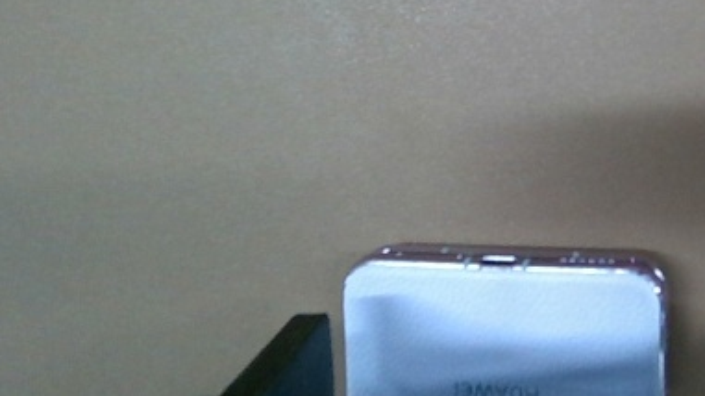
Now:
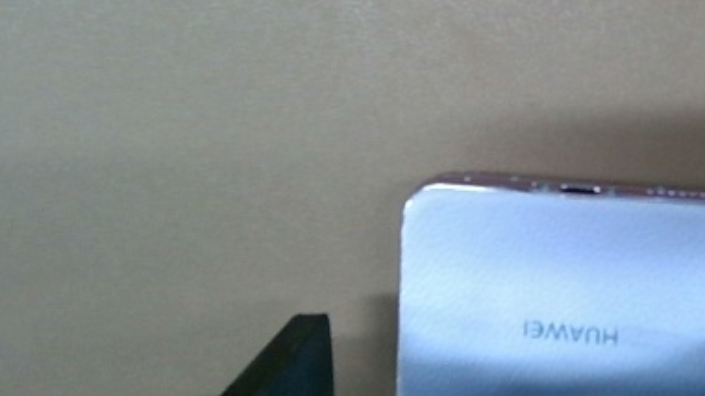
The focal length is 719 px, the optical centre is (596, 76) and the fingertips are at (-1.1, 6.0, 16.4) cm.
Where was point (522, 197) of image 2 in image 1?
[446, 270]
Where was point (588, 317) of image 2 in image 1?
[511, 377]
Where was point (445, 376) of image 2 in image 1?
out of view
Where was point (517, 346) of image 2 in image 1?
out of view
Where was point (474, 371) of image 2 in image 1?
out of view
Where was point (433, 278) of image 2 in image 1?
[373, 346]
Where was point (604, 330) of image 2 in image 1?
[526, 388]
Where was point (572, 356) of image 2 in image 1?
out of view
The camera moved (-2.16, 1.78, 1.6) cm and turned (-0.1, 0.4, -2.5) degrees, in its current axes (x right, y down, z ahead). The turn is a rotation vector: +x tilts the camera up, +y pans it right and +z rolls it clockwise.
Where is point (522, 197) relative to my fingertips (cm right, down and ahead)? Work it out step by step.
In image 1: (446, 270)
Lens distortion: small
With the camera's turn undone = (446, 270) rotated by (0.1, -0.4, 2.5) degrees = (433, 262)
Parallax in x = 433 − 522 = -89 px
Pixels from centre = 433 − 596 = -163 px
Depth = (focal length × move right − pixels from centre × move ahead) / parallax = (719 × (-2.16) − (-163) × 1.6) / (-89) = (-1553.04 − (-260.8)) / (-89) = -1292.24 / (-89) = 14.5 cm
Right of the camera = (x − centre x) × depth / focal length = (522 − 596) × 14.5 / 719 = -1.5 cm
Down from the camera = (y − centre y) × depth / focal length = (197 − 76) × 14.5 / 719 = 2.4 cm
Offset = (right, down, depth) − fingertips = (-1.5, 2.4, 14.5) − (-1.1, 6.0, 16.4) = (-0.4, -3.6, -1.9) cm
Between the fingers? no
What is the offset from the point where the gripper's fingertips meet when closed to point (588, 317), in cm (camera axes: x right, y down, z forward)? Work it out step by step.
In image 1: (511, 377)
Lens distortion: small
With the camera's turn undone = (511, 377) rotated by (0.1, -0.4, 2.5) degrees = (493, 372)
Parallax in x = 493 − 588 = -95 px
Pixels from centre = 493 − 596 = -103 px
Depth = (focal length × move right − pixels from centre × move ahead) / parallax = (719 × (-2.16) − (-103) × 1.6) / (-95) = (-1553.04 − (-164.8)) / (-95) = -1388.24 / (-95) = 14.6 cm
Right of the camera = (x − centre x) × depth / focal length = (588 − 596) × 14.6 / 719 = -0.2 cm
Down from the camera = (y − centre y) × depth / focal length = (317 − 76) × 14.6 / 719 = 4.9 cm
Offset = (right, down, depth) − fingertips = (-0.2, 4.9, 14.6) − (-1.1, 6.0, 16.4) = (0.9, -1.1, -1.8) cm
Between the fingers? maybe
